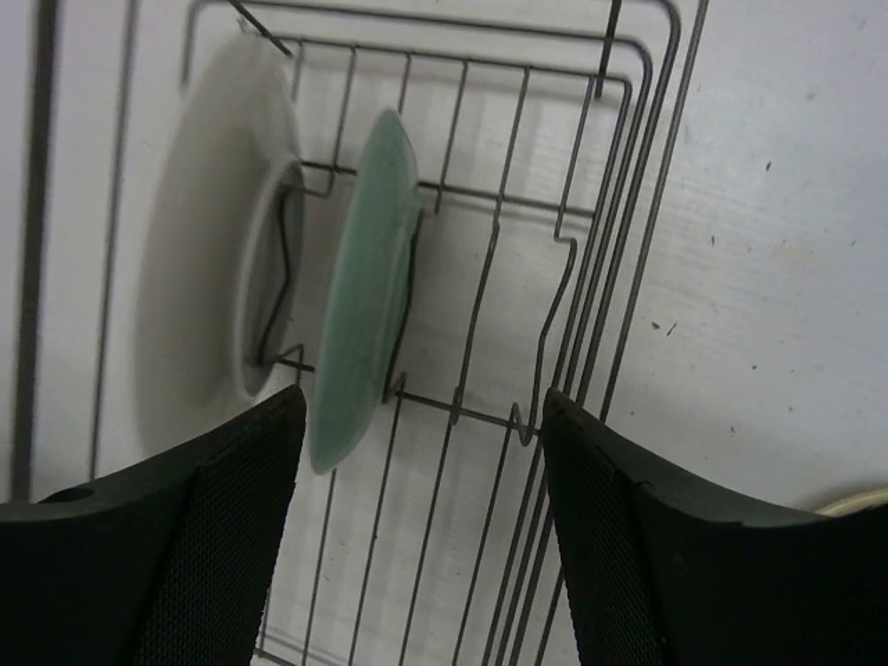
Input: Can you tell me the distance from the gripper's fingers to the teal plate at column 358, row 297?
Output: 4.8 cm
